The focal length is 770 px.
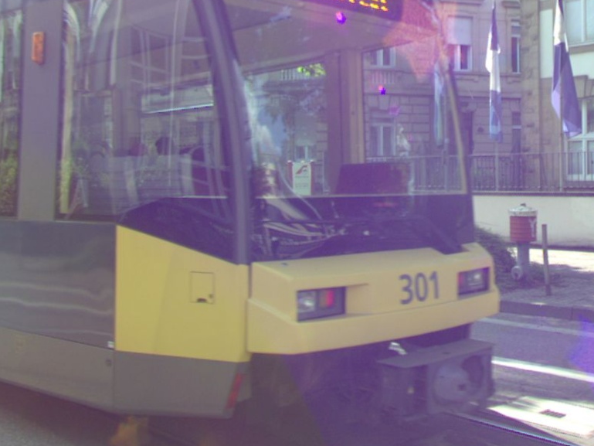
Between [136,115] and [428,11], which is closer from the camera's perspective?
[428,11]

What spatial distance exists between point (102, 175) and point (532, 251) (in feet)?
8.17

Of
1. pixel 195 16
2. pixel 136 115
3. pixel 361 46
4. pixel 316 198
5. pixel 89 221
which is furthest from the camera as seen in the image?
pixel 136 115

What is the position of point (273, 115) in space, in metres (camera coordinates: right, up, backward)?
(-0.10, 0.47, -3.51)

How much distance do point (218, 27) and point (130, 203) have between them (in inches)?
119

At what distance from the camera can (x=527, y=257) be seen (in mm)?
4380

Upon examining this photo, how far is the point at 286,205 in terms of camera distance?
11.5 ft

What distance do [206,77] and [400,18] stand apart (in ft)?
9.42

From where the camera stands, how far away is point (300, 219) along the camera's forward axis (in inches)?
139

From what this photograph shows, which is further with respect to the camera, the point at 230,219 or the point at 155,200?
the point at 155,200

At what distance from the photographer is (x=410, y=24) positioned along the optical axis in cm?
540

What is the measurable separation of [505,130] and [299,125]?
170cm

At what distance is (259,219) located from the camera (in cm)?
357

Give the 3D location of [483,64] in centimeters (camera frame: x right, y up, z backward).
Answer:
(119, 98, -477)

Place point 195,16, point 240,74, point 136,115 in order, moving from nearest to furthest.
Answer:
point 195,16
point 240,74
point 136,115

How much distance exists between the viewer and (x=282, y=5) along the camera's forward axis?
604 cm

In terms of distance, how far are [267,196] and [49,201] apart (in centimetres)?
153

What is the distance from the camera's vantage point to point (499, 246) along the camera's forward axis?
14.8ft

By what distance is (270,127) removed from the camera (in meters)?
3.57

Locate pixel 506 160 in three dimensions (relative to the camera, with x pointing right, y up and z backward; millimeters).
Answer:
(1306, 372, -4672)

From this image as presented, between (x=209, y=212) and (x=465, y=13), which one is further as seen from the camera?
(x=465, y=13)

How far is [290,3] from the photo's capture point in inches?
238

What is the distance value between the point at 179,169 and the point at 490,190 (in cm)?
177
